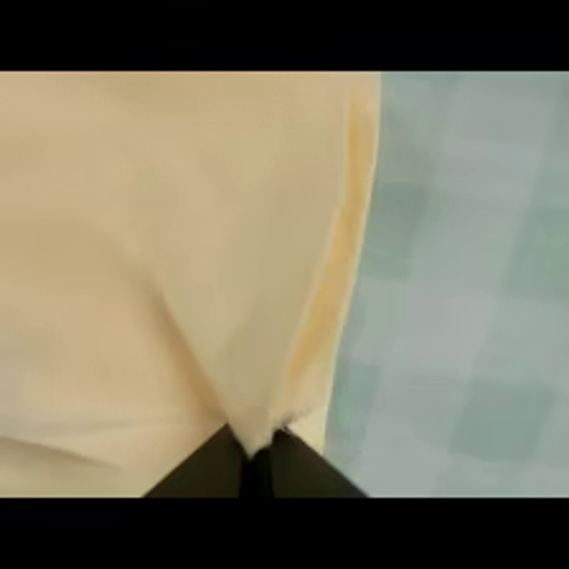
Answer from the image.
Give me the range from the camera to the point at (113, 166). I need it in inches. 9.1 inches
Where along the depth axis is the point at (433, 369), counting from the camera, in inches? 10.5 inches
distance the point at (552, 255) and the point at (181, 161)
I need it in inches. 6.3 inches
Are the camera and the point at (181, 161) separated by more than 5 inches? Write 1 for yes and 0 for no. 1
What depth would a depth sensor at the camera report for the point at (511, 250), in inches? 9.8 inches
What is the depth value of the point at (552, 255), in inches? 9.8 inches
I want to know how far the point at (204, 161) is from the camera. I need it in inches. 9.1 inches
